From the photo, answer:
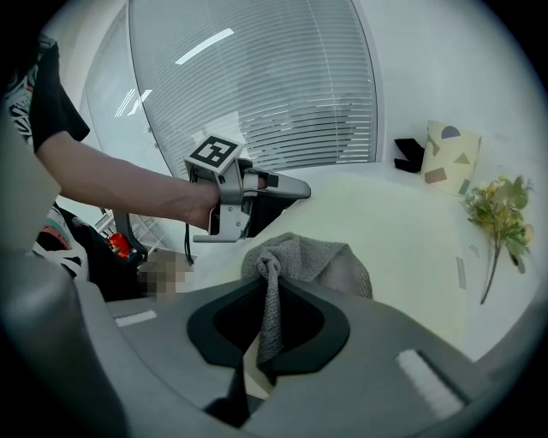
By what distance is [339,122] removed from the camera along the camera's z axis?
405 mm

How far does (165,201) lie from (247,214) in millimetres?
112

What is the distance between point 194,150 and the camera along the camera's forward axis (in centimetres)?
16.4

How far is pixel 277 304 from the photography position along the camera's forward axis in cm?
8.9

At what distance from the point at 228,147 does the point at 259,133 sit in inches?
15.74

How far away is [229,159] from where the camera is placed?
162 mm

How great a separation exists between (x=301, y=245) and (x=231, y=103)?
1.979 feet

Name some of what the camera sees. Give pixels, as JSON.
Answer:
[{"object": "board", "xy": [402, 230]}, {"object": "cloth", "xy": [307, 262]}]

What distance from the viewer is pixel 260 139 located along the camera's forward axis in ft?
1.66

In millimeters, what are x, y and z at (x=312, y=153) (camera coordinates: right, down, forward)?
(160, -257, 507)

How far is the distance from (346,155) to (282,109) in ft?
1.05

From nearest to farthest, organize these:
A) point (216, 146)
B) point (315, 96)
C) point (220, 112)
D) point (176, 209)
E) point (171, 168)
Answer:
1. point (176, 209)
2. point (216, 146)
3. point (315, 96)
4. point (220, 112)
5. point (171, 168)

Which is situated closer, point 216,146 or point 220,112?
point 216,146

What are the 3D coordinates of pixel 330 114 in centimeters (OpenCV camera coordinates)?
(21.4, -37.7, 39.3)

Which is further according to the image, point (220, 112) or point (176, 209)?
point (220, 112)

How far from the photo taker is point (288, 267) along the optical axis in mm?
110

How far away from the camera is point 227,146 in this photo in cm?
17.3

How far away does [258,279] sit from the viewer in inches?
3.76
